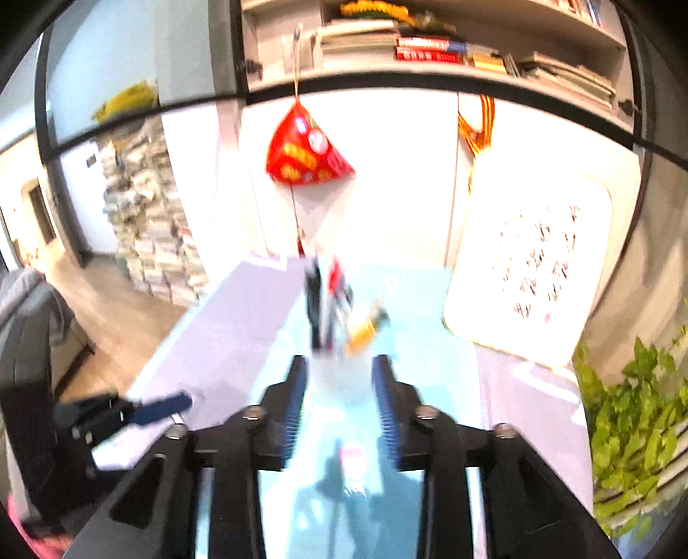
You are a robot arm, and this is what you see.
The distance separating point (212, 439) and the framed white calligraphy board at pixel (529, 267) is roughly 33.2 cm.
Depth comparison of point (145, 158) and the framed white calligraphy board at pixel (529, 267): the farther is point (145, 158).
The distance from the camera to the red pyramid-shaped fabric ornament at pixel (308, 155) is 46.2 cm.
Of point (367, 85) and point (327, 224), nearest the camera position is point (367, 85).
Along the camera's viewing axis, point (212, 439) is 6.3 cm out.
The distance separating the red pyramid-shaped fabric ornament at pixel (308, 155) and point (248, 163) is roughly 25.5 cm.
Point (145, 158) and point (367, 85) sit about 86.3 cm from each other.
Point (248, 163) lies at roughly 61.8 cm from the camera.
